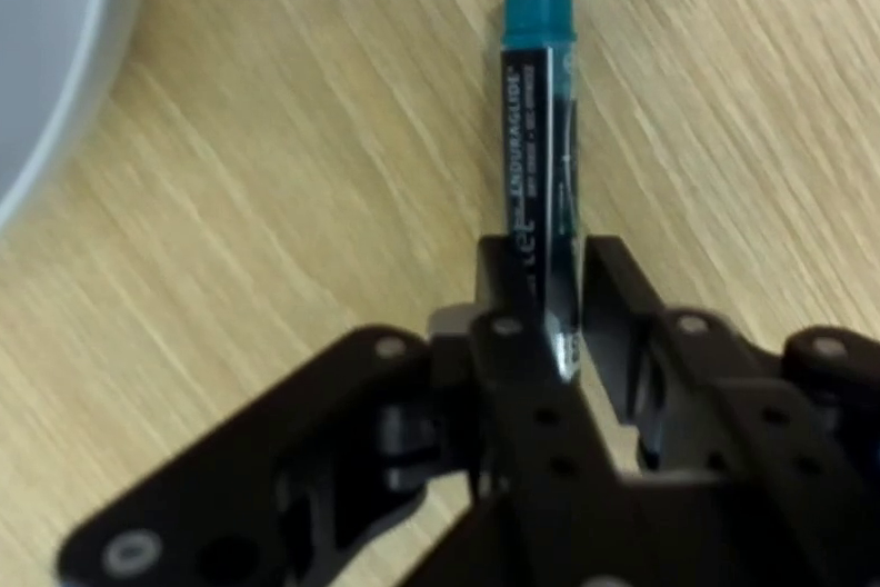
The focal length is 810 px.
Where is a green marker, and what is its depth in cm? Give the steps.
Pixel: (537, 133)
Endpoints: (504, 185), (577, 183)
Span in pixels = √((577 − 504)² + (185 − 183)²) = 73 px
Physical span ≈ 1.5 cm
Distance = focal length × physical span ÷ span in pixels = 810 × 1.5 ÷ 73 = 16.6 cm
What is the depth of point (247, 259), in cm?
19.4
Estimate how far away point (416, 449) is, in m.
0.121
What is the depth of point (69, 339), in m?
0.201
